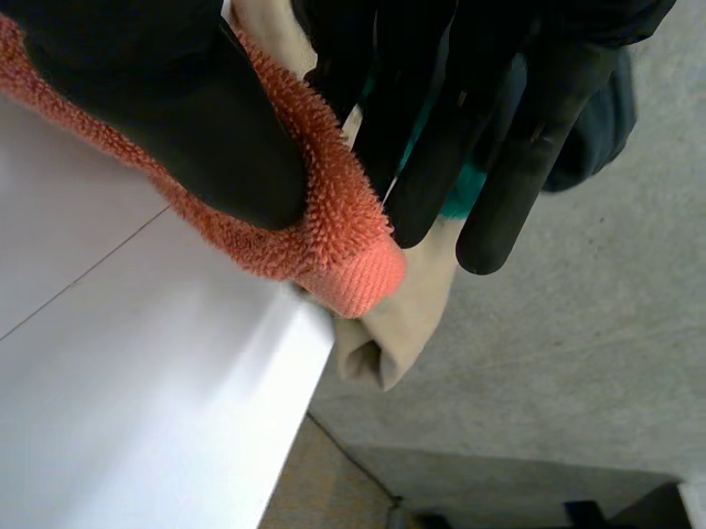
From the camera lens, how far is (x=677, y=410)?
2.810 feet

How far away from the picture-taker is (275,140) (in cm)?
8.1

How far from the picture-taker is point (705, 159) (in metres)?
0.593

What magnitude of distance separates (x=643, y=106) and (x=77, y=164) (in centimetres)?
66.8

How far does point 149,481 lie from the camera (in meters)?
0.160

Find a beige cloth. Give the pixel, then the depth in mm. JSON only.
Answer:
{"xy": [408, 320], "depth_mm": 259}

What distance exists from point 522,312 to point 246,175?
2.740 ft

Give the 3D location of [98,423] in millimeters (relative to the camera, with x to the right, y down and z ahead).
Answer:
(-88, 57, 152)

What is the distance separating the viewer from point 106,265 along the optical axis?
6.78 inches

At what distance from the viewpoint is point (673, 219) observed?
651 mm

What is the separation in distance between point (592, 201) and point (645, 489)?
801 millimetres

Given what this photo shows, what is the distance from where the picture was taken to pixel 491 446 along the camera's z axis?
3.597 ft

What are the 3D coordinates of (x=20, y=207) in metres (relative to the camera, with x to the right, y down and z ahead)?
(-0.117, -0.019, 0.153)

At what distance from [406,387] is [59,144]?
98.5 centimetres

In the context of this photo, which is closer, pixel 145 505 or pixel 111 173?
pixel 145 505

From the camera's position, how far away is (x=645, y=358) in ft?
2.651

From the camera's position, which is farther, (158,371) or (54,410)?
(158,371)

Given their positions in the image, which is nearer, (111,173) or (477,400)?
(111,173)
